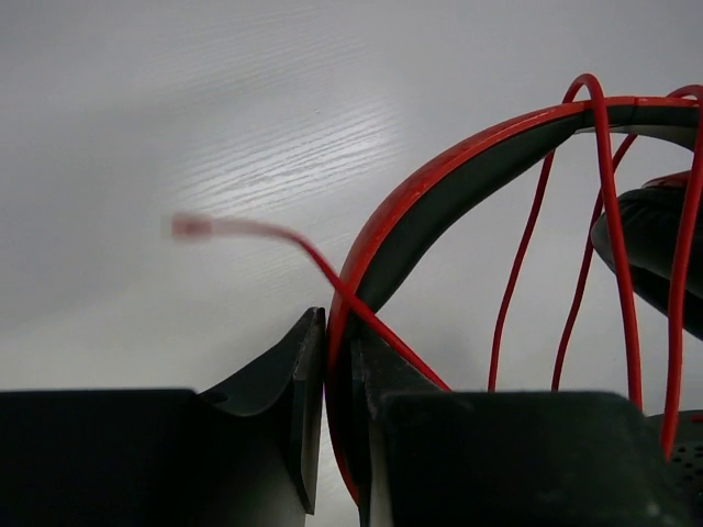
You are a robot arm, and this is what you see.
pixel 582,210 observed depth (centimeters):
41.5
pixel 341,256 observed depth (centimeters):
33.2
pixel 171,36 observed depth (centimeters):
30.1
